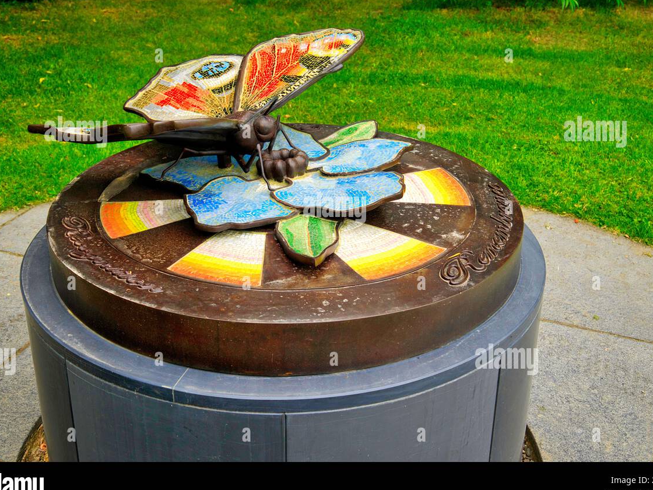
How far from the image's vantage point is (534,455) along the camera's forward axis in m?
3.23

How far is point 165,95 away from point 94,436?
4.32ft

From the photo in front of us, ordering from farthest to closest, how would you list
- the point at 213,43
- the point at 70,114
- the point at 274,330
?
1. the point at 213,43
2. the point at 70,114
3. the point at 274,330

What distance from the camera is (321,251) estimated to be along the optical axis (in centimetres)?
231

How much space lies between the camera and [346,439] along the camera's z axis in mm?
2135

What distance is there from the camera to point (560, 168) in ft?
19.4

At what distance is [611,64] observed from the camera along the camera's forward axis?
8231 mm

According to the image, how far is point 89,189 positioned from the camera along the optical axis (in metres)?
2.91

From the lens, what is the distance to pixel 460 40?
28.7ft

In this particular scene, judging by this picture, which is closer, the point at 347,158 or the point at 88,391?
the point at 88,391

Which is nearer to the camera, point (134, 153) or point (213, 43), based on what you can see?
point (134, 153)

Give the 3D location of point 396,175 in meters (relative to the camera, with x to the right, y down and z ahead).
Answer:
(0.26, -0.26, 2.67)

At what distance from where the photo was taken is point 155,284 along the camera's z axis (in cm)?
221

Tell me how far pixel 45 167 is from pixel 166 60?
8.37 ft

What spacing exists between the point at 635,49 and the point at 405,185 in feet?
23.5

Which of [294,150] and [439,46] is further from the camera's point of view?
[439,46]

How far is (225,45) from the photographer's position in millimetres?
8295

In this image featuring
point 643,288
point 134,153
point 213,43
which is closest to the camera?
point 134,153

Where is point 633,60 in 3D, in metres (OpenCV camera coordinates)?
(3.62, -2.17, 8.32)

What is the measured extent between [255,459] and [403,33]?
300 inches

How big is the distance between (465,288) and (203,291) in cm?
82

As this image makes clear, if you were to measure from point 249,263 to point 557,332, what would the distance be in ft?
7.46

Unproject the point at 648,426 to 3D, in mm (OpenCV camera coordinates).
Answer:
(1496, 840, 3298)
